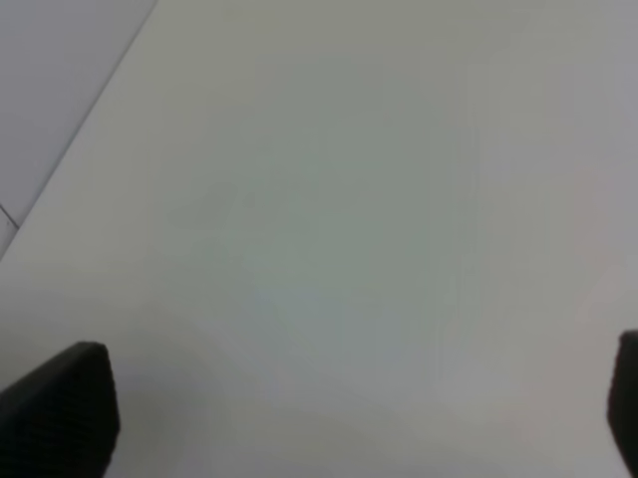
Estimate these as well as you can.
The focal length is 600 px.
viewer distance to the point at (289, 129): 46.0cm
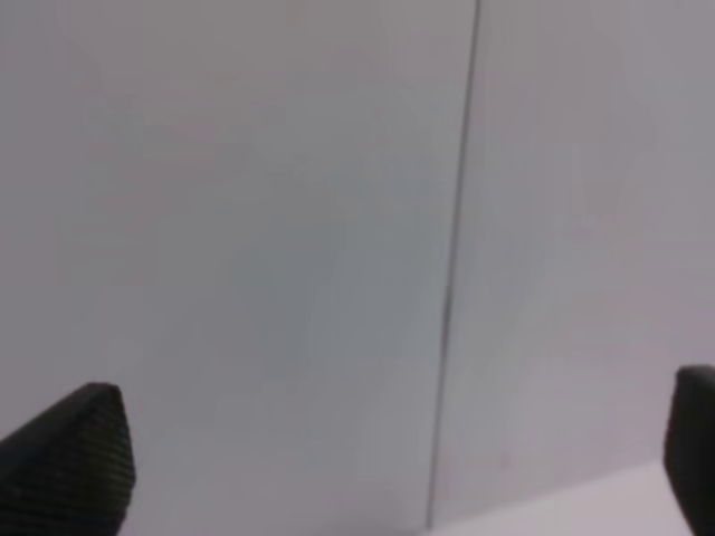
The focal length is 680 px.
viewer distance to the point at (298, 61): 36.8cm
